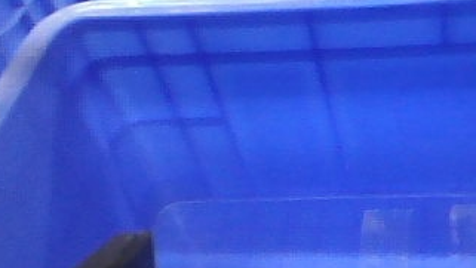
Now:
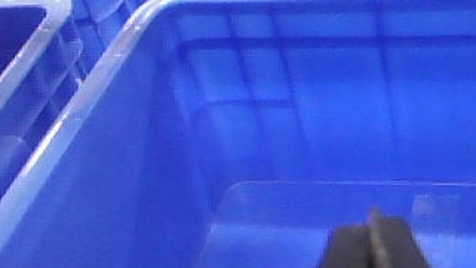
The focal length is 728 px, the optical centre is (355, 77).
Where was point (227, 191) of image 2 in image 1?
[159, 214]
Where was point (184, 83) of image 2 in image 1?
[97, 106]
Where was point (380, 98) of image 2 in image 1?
[320, 113]
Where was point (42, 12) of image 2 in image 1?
out of view
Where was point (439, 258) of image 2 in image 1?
out of view
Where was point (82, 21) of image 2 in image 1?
out of view
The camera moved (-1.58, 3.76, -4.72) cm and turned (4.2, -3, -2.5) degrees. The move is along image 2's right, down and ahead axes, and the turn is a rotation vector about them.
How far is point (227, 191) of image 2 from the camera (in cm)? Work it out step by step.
In image 1: (159, 214)
Lens distortion: small
With the camera's turn undone = (159, 214) rotated by (-4.2, 3, 2.5) degrees = (190, 260)
Shift in y = 260 - 191 = 69 px
Pixels from centre = 260 - 77 = 183 px
Depth = (focal length * move down - pixels from centre * move ahead) / shift = (728 * 3.76 - 183 * (-4.72)) / 69 = (2737.28 - (-863.76)) / 69 = 3601.04 / 69 = 52.2 cm
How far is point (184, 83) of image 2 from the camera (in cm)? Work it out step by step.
In image 1: (97, 106)
Lens distortion: small
With the camera's turn undone = (97, 106) rotated by (-4.2, 3, 2.5) degrees = (136, 148)
Shift in y = 148 - 83 = 65 px
Pixels from centre = 148 - 77 = 71 px
Depth = (focal length * move down - pixels from centre * move ahead) / shift = (728 * 3.76 - 71 * (-4.72)) / 65 = (2737.28 - (-335.12)) / 65 = 3072.4 / 65 = 47.3 cm
